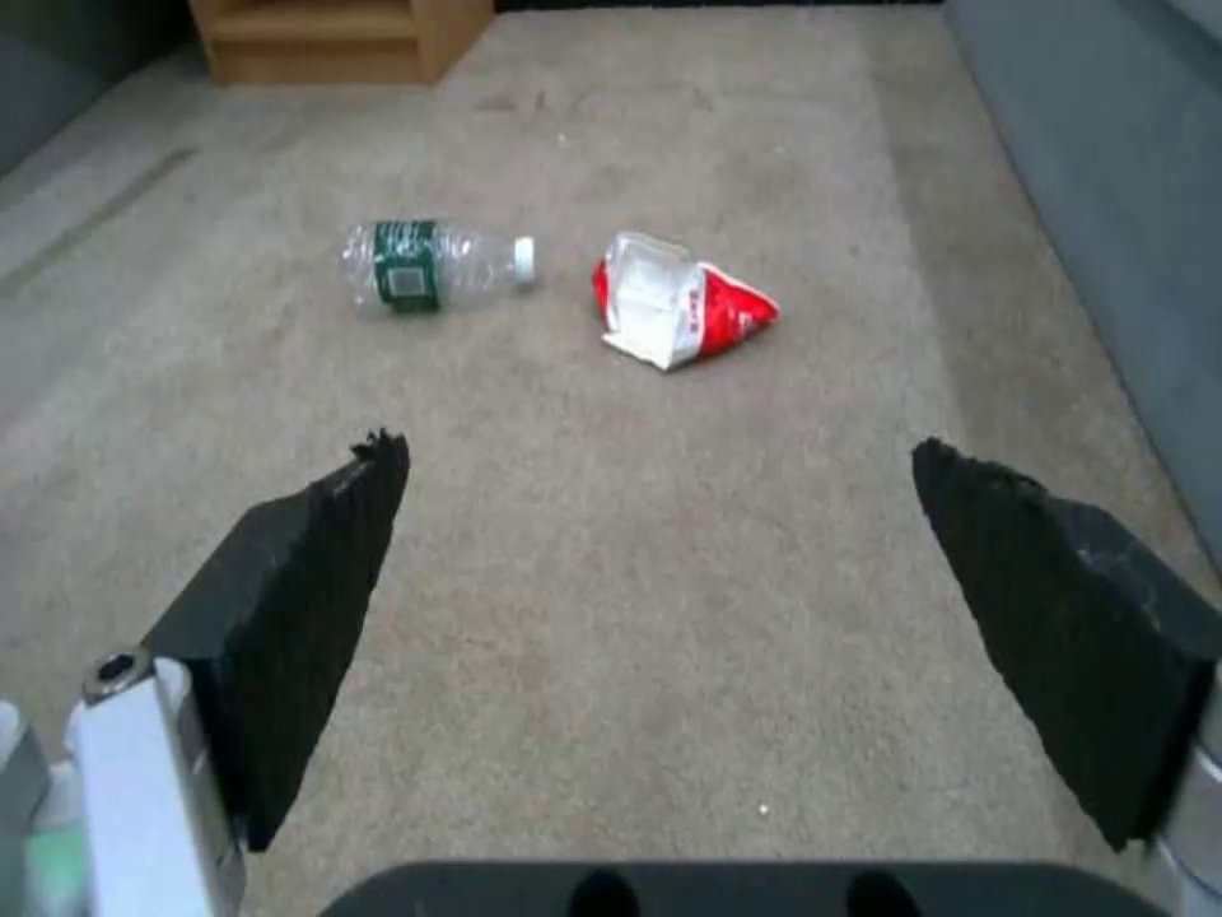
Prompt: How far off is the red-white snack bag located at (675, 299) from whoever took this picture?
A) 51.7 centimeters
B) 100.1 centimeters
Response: A)

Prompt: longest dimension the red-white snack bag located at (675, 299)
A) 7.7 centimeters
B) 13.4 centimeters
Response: B)

